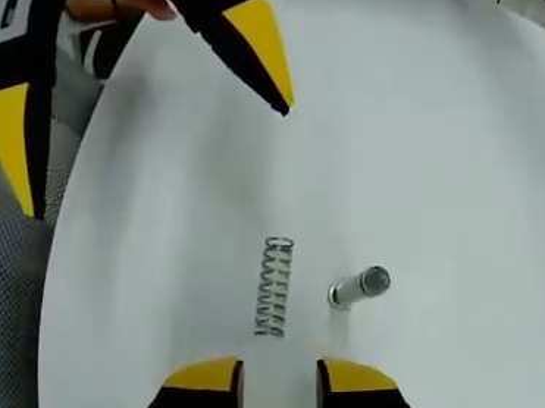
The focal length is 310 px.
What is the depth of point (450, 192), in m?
0.183
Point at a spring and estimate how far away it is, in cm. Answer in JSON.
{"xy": [278, 247], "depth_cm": 17.0}
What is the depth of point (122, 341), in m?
0.153
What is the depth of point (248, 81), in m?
0.113
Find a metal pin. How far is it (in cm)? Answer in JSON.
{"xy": [372, 282], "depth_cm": 10.6}
